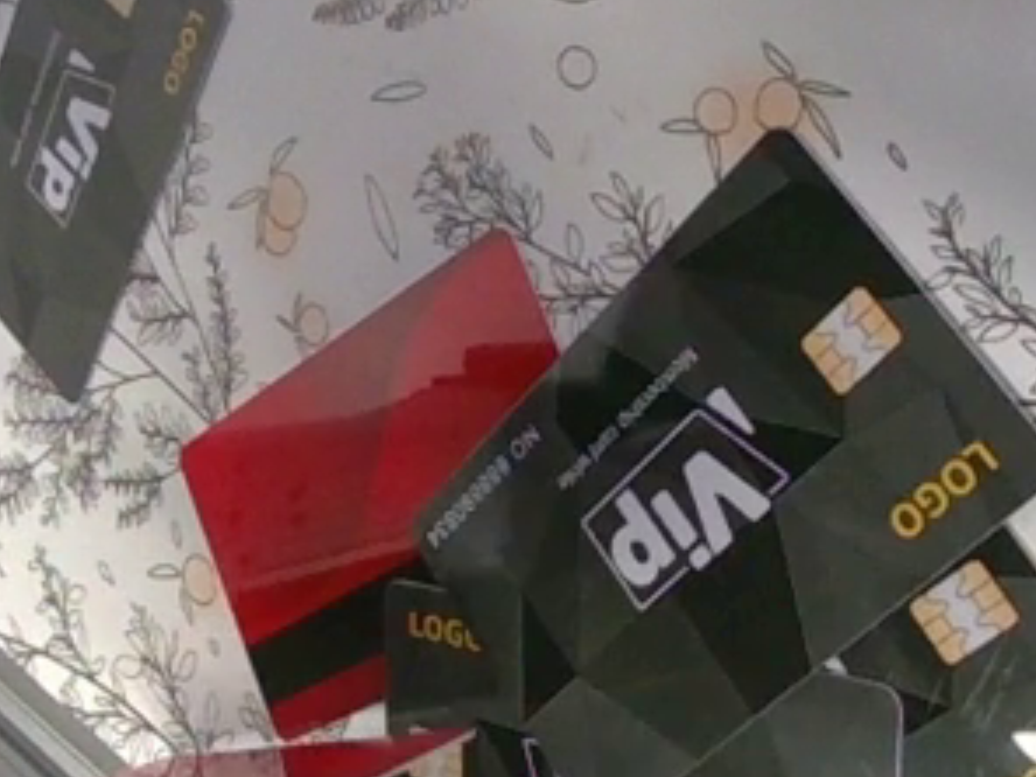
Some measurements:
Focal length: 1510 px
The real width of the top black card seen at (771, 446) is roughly 2.1 in.
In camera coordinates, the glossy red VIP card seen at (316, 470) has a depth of 9.5 in.
